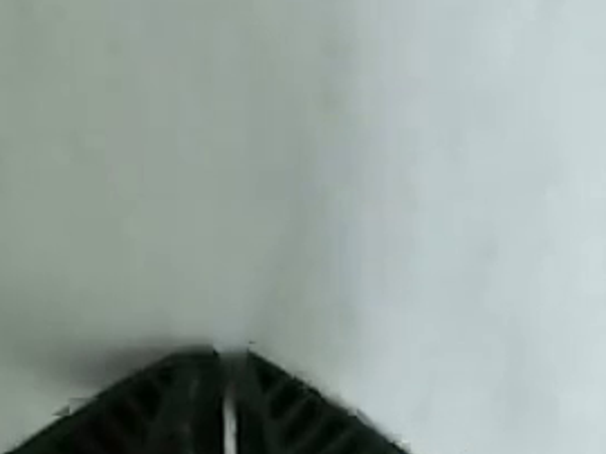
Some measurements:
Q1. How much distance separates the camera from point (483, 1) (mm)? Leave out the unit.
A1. 148

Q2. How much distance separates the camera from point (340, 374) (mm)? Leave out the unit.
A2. 161

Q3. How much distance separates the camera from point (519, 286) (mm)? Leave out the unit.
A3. 160

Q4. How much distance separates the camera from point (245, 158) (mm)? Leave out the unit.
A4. 149

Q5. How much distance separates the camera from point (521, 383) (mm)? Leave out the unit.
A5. 164

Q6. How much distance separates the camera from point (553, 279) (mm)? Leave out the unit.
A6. 161

